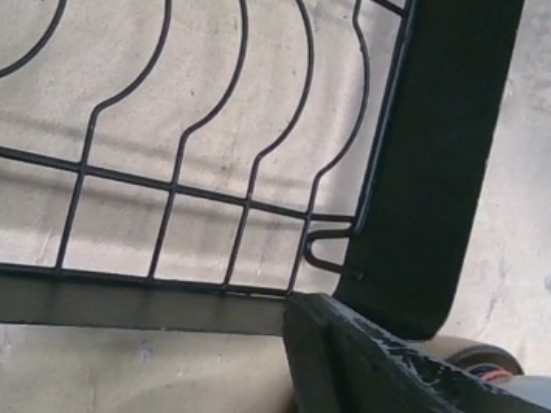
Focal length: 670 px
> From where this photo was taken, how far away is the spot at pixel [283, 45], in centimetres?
28.0
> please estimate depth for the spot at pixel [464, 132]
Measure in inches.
11.6
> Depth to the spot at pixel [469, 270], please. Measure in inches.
16.4
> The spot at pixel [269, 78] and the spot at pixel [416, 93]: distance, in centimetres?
7.3
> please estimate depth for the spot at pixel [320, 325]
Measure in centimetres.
14.0
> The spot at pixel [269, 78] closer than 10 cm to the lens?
no
